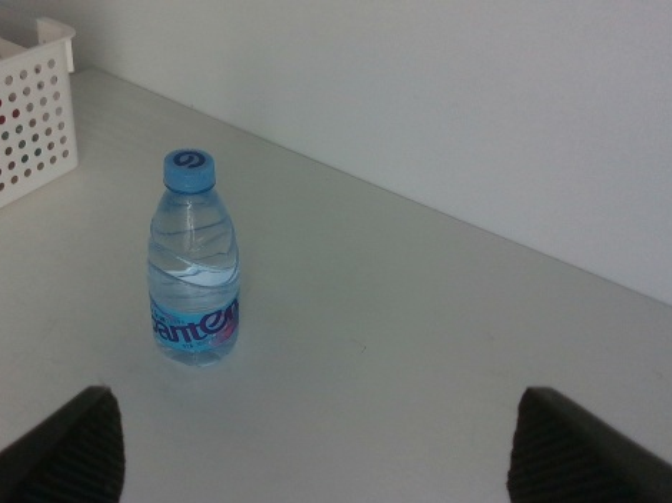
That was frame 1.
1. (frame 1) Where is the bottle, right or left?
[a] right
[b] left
b
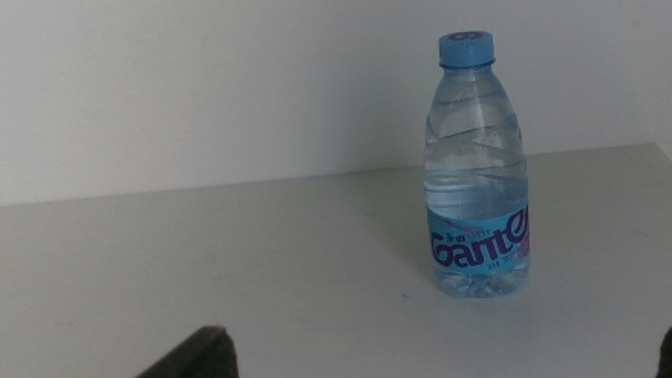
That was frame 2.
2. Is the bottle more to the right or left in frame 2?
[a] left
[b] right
b
